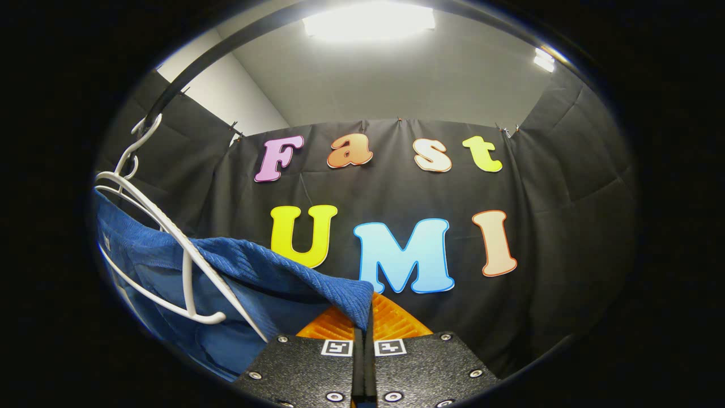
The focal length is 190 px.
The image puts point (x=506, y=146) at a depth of 78.7 cm.
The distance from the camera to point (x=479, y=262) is 60.7 cm.
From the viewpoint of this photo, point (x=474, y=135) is 84.3 cm away.
